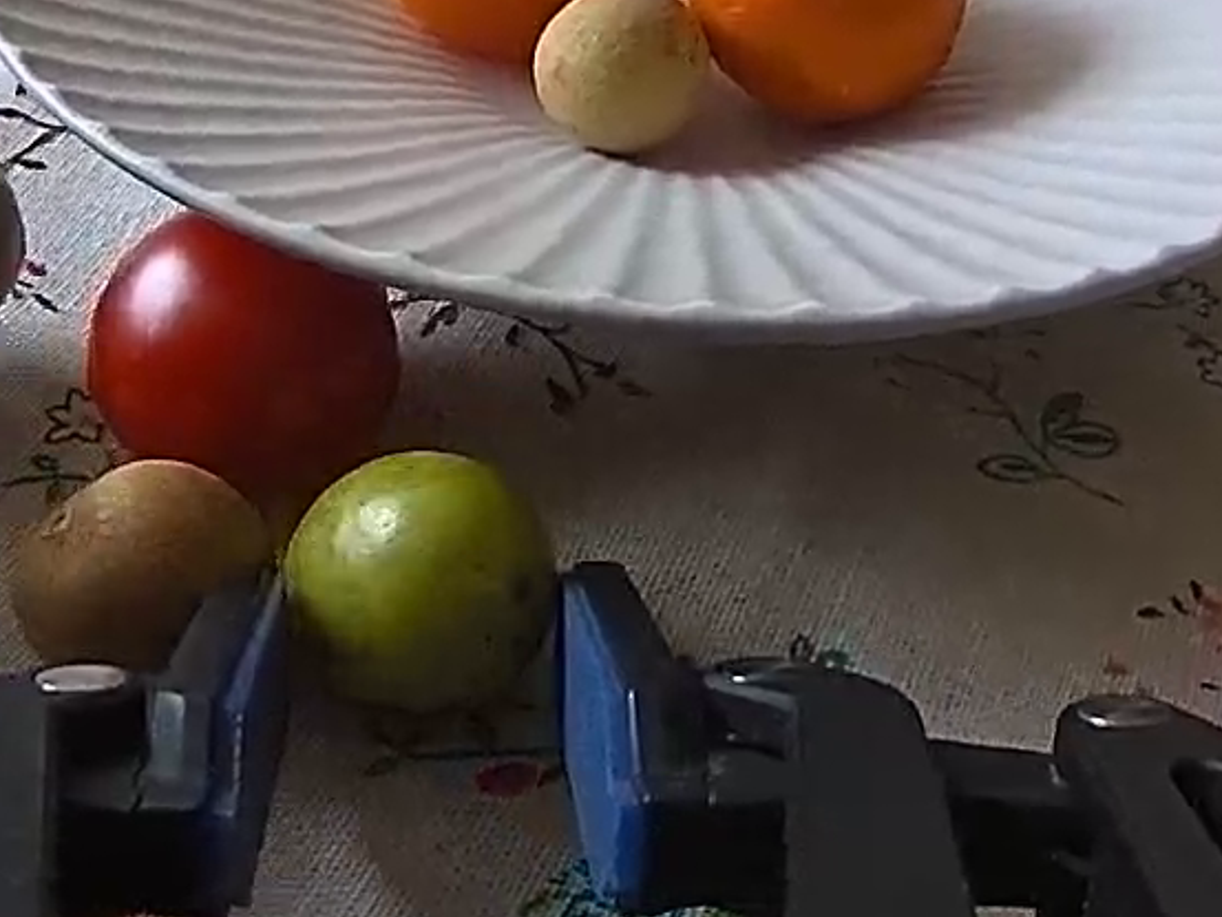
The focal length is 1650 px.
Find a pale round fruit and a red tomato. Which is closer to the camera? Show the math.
Pale round fruit: at (622, 62), depth ≈ 21.5 cm
Red tomato: at (239, 361), depth ≈ 17.7 cm
Comparison: 17.7 < 21.5
Closer to the camera: red tomato
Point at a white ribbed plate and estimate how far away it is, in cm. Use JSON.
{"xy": [1174, 51], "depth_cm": 20.8}
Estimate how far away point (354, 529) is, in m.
0.145
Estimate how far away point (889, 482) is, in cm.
18.4
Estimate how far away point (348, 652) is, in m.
0.146
